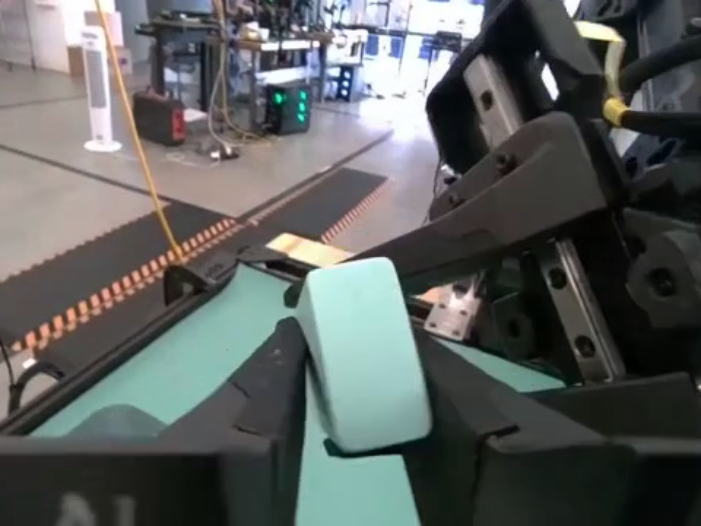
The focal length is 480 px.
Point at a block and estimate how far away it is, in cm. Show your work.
Location: (364, 351)
Edges: (339, 263), (384, 448)
Apparent size = √((384 - 339)² + (448 - 263)²) = 190 px
Physical size ≈ 3.3 cm
Depth = focal length × physical size / apparent size = 480 × 3.3 / 190 = 8.3 cm
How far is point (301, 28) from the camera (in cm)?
478.4
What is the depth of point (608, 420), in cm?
12.6
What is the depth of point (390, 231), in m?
2.97
